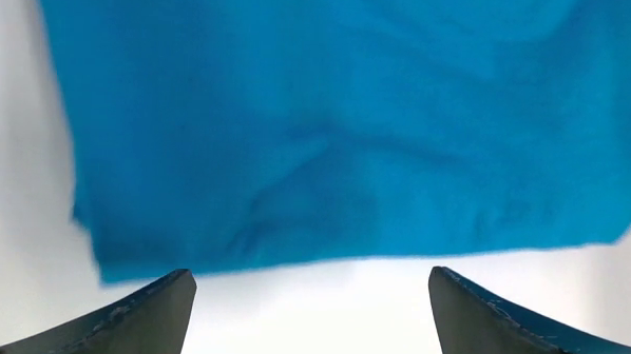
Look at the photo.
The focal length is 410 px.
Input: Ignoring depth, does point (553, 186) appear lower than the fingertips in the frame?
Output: no
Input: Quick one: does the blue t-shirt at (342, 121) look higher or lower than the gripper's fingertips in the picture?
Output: higher
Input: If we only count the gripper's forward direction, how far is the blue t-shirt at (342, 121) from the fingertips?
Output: 7cm
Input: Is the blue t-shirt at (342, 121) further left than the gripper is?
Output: no
